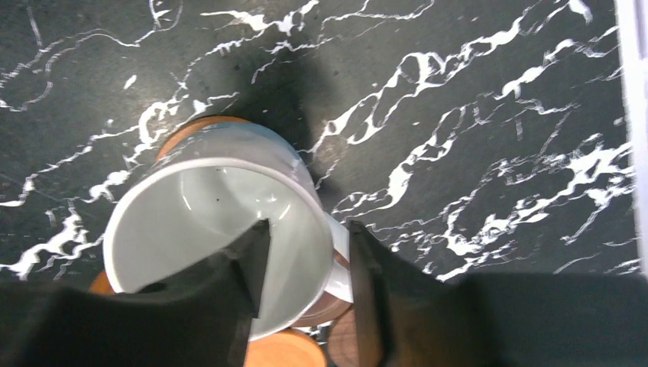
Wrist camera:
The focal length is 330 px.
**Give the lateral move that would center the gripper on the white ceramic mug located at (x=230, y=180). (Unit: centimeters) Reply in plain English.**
The left-right offset of the white ceramic mug located at (x=230, y=180) with respect to the end effector is 5.3 cm left.

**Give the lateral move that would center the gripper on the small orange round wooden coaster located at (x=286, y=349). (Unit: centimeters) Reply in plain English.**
The left-right offset of the small orange round wooden coaster located at (x=286, y=349) with respect to the end effector is 2.4 cm left.

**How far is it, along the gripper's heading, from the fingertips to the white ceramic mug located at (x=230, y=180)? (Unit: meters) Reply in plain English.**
Projected onto the approach axis, the distance from the fingertips to the white ceramic mug located at (x=230, y=180) comes to 0.060 m.

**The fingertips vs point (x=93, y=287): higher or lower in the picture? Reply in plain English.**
In the picture, the fingertips appear higher than point (x=93, y=287).

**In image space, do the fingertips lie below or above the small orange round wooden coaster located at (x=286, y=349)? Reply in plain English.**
The fingertips appear above the small orange round wooden coaster located at (x=286, y=349) in the photo.

